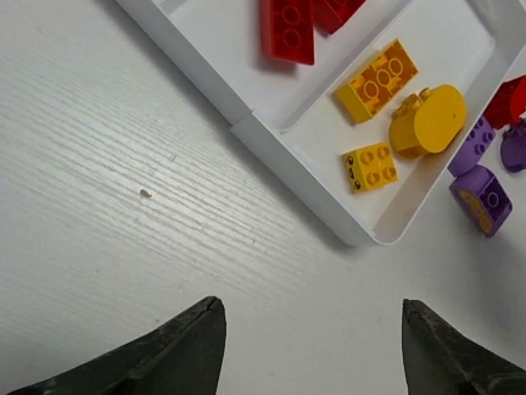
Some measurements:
Operator: Is it false that the white tray at pixel 455,14 sits left of the photo's centre?
(A) yes (B) no
Robot: (A) yes
Operator: If the gripper sweeps from the far right of the camera view to the far left, does it pass the yellow lego at pixel 382,79 after or before passing its current position?
(A) after (B) before
Robot: (B) before
